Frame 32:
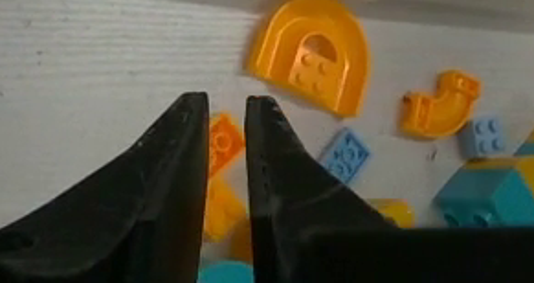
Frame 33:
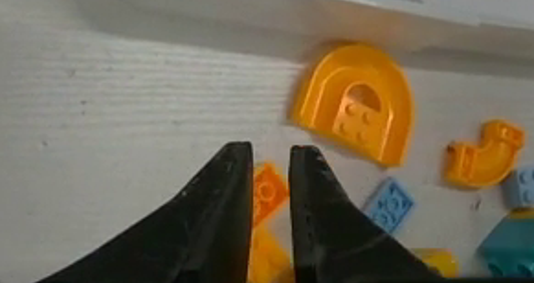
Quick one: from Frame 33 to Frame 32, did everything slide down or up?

up

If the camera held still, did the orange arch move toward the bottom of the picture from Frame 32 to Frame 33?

yes

